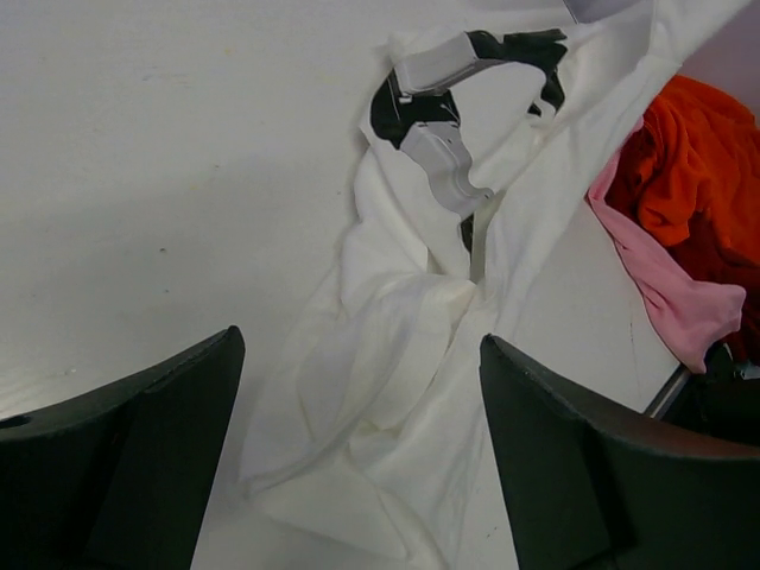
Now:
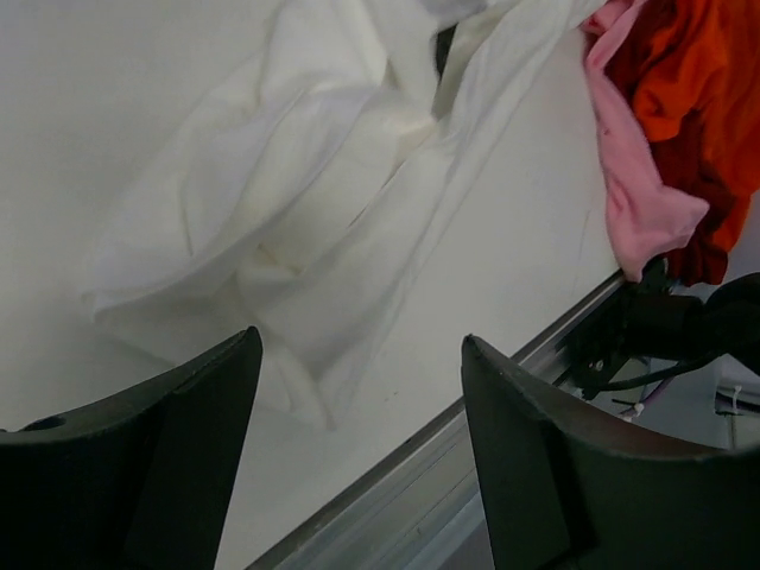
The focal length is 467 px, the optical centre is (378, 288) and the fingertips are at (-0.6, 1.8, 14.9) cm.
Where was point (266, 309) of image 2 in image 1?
[376, 470]
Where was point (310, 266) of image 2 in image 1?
[405, 427]
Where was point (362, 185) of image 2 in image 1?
[432, 351]
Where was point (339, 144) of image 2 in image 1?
[411, 330]
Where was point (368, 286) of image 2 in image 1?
[453, 433]
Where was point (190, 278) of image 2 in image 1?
[318, 458]
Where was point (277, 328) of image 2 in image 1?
[386, 484]
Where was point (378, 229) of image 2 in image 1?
[451, 384]
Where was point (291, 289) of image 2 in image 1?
[393, 449]
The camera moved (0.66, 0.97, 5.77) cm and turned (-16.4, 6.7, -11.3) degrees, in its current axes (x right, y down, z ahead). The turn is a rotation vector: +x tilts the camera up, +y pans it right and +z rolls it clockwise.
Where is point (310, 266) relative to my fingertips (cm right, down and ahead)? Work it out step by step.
Same point in image 1: (405, 427)
Lens distortion: small
Without the rotation = (405, 427) rotated by (16.4, -6.7, 11.3) degrees = (337, 287)
Parallax in x = 337 - 310 = 27 px
Pixels from centre = 337 - 378 = -41 px
Depth = (focal length × move right - pixels from centre × move ahead) / parallax = (467 × 0.66 - (-41) × 5.77) / 27 = (308.22 - (-236.57)) / 27 = 544.79 / 27 = 20.2 cm
Right of the camera = (x - centre x) × depth / focal length = (310 - 378) × 20.2 / 467 = -2.9 cm
Down from the camera = (y - centre y) × depth / focal length = (266 - 288) × 20.2 / 467 = -1.0 cm
From the fingertips = (right, down, depth) - fingertips = (-2.9, -1.0, 20.2) - (-0.6, 1.8, 14.9) = (-2.3, -2.8, 5.3) cm
Would closing now pinch that exact spot? no
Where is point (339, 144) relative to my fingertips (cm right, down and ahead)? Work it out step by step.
Same point in image 1: (411, 330)
Lens distortion: small
Without the rotation = (411, 330) rotated by (16.4, -6.7, 11.3) degrees = (361, 196)
Parallax in y = 196 - 144 = 52 px
Pixels from centre = 196 - 288 = -92 px
Depth = (focal length × move down - pixels from centre × move ahead) / parallax = (467 × 0.97 - (-92) × 5.77) / 52 = (452.99 - (-530.84)) / 52 = 983.83 / 52 = 18.9 cm
Right of the camera = (x - centre x) × depth / focal length = (339 - 378) × 18.9 / 467 = -1.6 cm
Down from the camera = (y - centre y) × depth / focal length = (144 - 288) × 18.9 / 467 = -5.8 cm
From the fingertips = (right, down, depth) - fingertips = (-1.6, -5.8, 18.9) - (-0.6, 1.8, 14.9) = (-1.0, -7.6, 4.0) cm
Would closing now pinch that exact spot? no
